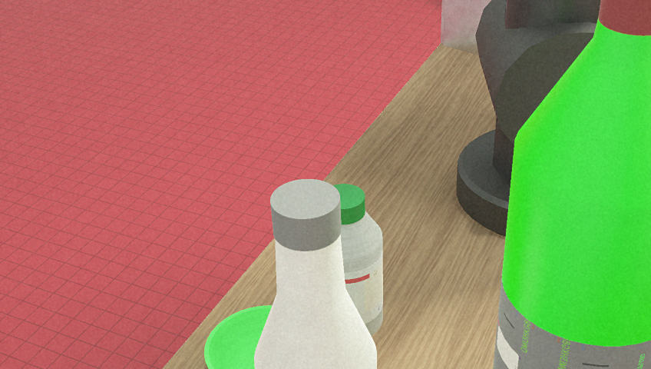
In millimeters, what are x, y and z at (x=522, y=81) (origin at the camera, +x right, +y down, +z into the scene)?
(145, -75, 633)

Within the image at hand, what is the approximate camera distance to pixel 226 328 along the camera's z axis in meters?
0.609

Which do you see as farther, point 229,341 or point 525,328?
point 229,341

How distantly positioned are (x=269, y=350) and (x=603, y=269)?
0.154 metres

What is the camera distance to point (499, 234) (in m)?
0.717

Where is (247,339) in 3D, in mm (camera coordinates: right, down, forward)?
(-56, 111, 616)

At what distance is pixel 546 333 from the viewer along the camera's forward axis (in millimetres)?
404

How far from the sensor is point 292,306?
0.385 meters

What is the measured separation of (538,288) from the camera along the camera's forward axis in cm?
39.6

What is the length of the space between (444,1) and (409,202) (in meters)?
0.334

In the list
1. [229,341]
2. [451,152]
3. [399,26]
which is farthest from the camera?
[399,26]

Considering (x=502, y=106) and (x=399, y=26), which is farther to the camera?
(x=399, y=26)

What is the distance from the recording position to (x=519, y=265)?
0.403m

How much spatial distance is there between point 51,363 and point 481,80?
1.046 meters

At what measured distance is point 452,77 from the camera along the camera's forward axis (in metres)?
0.958

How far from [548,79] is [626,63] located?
11.44 inches

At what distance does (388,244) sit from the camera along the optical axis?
714mm

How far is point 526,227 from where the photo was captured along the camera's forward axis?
0.389 metres

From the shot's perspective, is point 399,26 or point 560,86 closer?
point 560,86

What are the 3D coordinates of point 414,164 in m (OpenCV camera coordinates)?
(0.084, -0.018, 0.813)

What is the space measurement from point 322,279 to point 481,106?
56.3cm

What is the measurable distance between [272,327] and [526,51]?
0.321m

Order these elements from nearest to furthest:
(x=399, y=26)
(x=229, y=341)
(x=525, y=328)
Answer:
(x=525, y=328)
(x=229, y=341)
(x=399, y=26)
